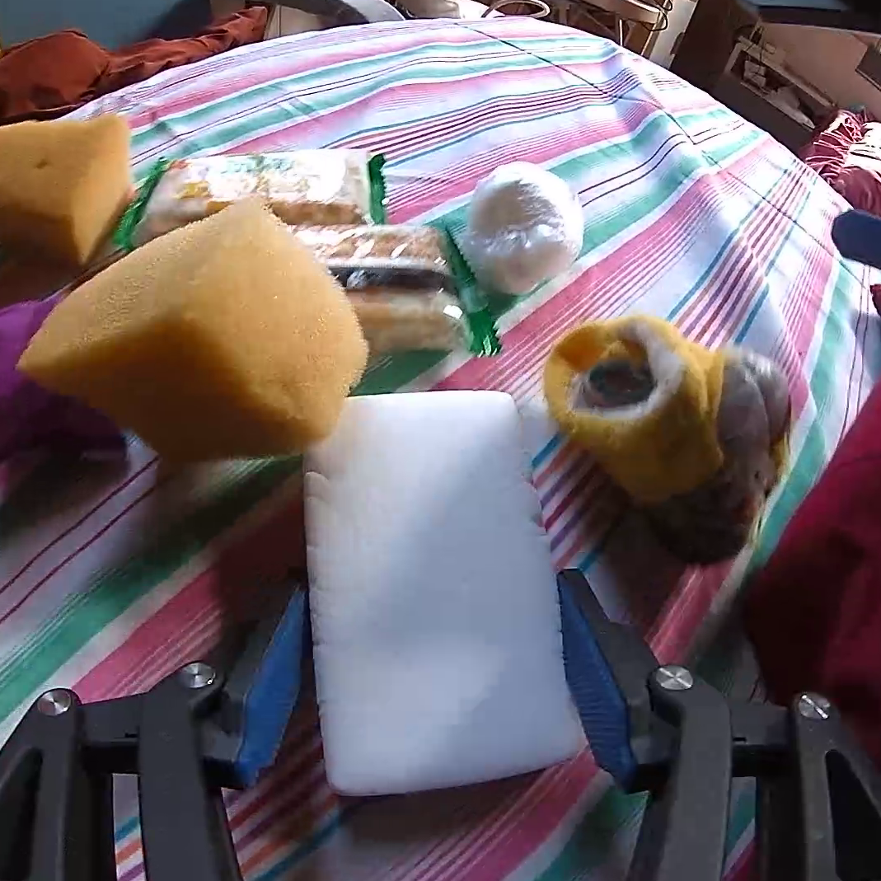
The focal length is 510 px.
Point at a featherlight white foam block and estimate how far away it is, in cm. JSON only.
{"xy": [438, 658], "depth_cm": 9.9}
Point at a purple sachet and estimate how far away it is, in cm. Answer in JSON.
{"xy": [25, 415], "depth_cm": 11.3}
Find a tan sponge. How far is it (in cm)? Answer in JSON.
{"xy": [218, 341], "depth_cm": 7.6}
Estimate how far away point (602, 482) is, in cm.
15.0
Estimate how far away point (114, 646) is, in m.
0.105
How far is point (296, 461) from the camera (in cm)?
13.9
